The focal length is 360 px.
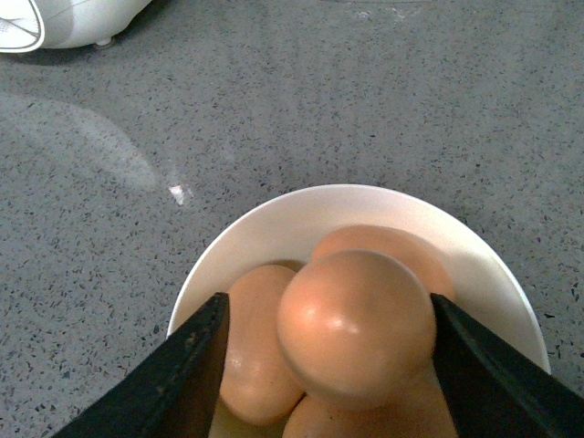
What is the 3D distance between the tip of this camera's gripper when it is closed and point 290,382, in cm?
3.4

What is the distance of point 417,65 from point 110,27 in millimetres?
231

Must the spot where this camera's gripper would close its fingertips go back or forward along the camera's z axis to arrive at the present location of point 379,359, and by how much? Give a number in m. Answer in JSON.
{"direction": "back", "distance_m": 0.022}

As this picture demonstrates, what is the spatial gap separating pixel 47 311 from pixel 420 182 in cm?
20.2

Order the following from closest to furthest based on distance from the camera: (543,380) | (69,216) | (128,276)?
(543,380)
(128,276)
(69,216)

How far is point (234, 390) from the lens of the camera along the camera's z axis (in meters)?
0.116

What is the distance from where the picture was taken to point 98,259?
0.627 ft

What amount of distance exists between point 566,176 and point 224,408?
19.9 cm

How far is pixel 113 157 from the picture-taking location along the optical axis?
230 mm

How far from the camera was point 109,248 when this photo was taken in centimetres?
19.4

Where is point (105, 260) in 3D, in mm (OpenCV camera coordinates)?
(-99, 20, 190)

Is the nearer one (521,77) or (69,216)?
(69,216)

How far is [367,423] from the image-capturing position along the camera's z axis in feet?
0.339

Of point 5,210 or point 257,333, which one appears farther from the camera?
point 5,210

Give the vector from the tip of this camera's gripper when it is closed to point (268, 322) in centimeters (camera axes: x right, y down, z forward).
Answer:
(-1.6, 1.1, 2.1)

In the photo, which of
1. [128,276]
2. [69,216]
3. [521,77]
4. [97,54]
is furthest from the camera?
[97,54]

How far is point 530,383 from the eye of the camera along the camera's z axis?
0.066 metres

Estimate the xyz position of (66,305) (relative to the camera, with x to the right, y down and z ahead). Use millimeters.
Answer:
(-113, 41, 179)

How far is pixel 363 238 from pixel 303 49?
7.48 inches

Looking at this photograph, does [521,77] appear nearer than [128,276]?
No

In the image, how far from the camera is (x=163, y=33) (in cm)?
29.8

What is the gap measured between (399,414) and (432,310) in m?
0.039

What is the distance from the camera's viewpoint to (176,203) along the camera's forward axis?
20.5 cm

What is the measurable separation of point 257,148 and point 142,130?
3.24 inches

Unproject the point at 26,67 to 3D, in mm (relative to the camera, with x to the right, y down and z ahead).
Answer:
(-217, -126, 292)

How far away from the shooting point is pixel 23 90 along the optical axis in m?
0.277

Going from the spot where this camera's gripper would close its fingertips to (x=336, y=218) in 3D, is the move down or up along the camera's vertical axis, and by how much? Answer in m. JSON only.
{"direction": "up", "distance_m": 0.024}
